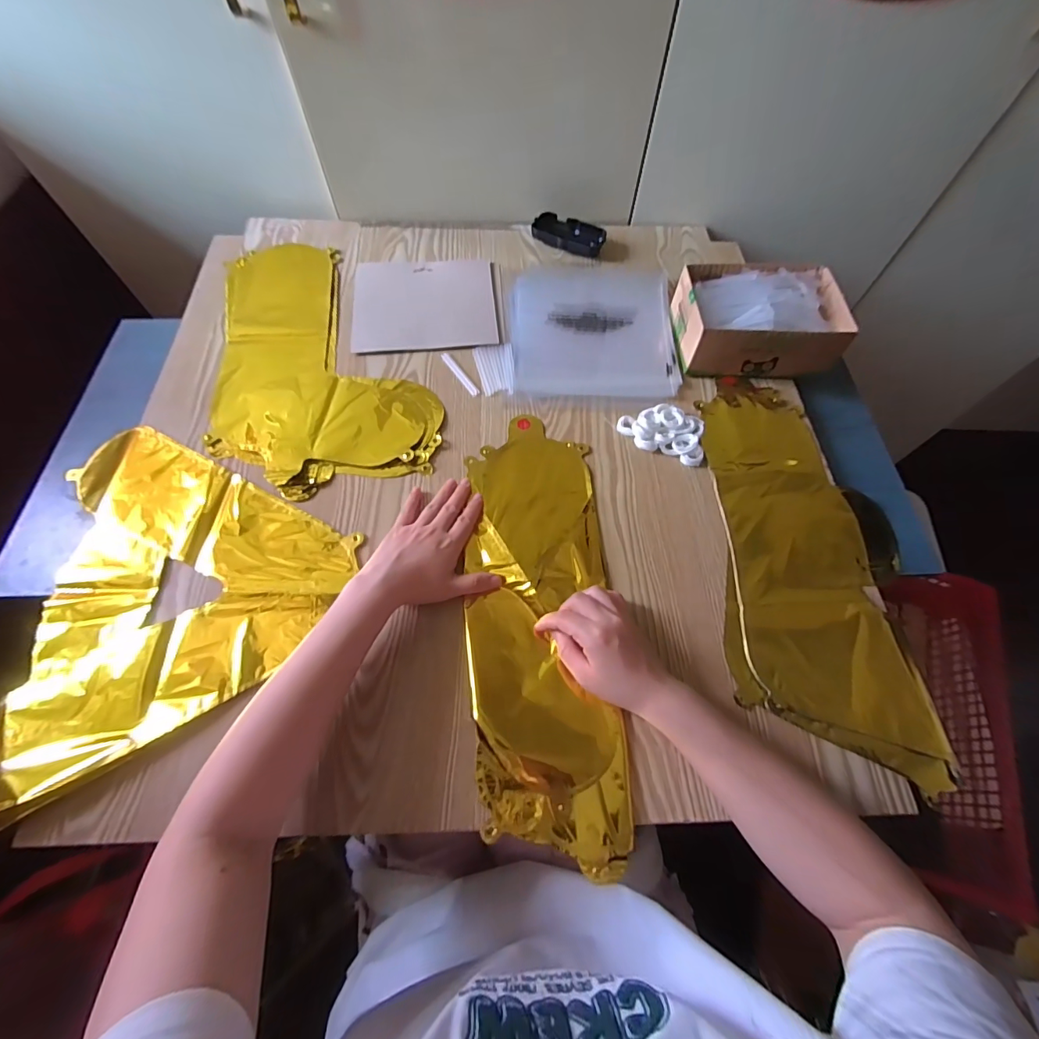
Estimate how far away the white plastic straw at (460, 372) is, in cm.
56.7
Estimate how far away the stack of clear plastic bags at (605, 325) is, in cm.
62.5
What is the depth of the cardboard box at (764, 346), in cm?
56.7
